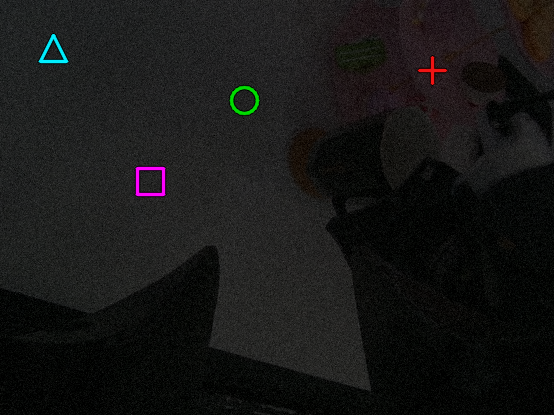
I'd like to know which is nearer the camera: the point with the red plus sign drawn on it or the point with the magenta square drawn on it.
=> point with the magenta square drawn on it
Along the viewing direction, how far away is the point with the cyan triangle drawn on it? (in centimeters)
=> 34.0
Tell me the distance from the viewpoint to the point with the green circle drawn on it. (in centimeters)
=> 43.6
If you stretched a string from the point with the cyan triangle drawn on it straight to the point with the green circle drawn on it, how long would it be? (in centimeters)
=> 19.2
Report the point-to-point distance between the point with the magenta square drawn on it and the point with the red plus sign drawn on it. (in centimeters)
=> 36.1
